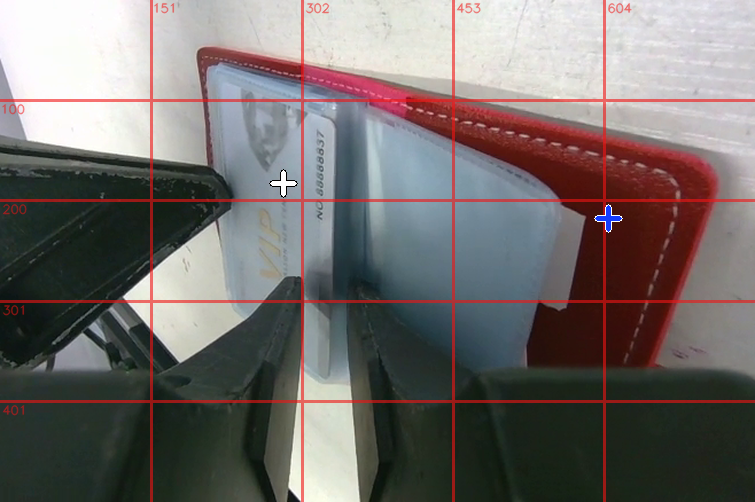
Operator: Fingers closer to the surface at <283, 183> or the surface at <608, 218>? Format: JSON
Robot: {"result": "surface at <283, 183>"}
